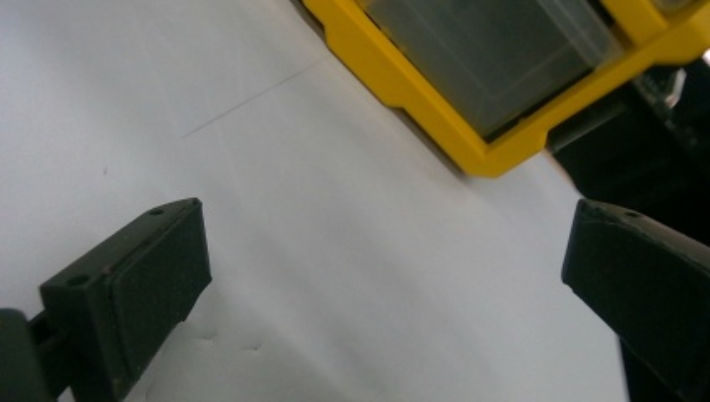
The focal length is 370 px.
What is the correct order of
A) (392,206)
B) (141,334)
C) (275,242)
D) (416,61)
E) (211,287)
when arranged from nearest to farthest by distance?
(141,334), (211,287), (275,242), (392,206), (416,61)

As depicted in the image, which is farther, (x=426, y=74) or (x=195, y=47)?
(x=426, y=74)

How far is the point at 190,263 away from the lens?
0.078 m

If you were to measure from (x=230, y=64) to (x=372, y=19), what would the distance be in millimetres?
91

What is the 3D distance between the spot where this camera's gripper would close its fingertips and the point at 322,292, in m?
0.040

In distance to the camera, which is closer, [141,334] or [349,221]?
[141,334]

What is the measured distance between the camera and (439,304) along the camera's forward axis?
0.167 meters

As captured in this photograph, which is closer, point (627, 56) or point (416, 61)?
point (627, 56)

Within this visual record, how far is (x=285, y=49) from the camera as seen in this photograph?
19.0 centimetres

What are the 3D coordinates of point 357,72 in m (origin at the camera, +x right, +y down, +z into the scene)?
(0.002, -0.076, 0.215)

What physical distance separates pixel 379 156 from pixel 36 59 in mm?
140

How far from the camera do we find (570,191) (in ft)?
1.163

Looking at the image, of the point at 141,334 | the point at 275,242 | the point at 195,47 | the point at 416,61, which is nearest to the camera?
the point at 141,334

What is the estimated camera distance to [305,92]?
0.598 feet

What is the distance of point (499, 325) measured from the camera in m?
0.186

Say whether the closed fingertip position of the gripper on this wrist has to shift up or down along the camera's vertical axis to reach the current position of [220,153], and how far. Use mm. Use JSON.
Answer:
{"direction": "up", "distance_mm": 24}

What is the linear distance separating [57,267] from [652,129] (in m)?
1.331

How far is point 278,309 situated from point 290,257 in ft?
0.064

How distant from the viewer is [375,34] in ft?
0.668

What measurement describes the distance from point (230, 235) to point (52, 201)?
48 millimetres

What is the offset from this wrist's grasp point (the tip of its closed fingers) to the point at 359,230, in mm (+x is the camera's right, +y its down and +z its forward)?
(-7, 6, 47)

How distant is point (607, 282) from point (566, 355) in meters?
0.167

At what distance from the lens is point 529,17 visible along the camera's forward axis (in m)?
0.176

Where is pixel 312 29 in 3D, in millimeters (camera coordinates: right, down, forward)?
(-25, -101, 214)

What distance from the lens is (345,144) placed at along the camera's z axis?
0.597 ft

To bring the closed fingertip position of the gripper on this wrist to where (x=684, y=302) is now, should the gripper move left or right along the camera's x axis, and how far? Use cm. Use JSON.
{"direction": "right", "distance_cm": 4.9}

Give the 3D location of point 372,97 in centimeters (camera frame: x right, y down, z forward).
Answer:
(1.1, -6.1, 21.8)
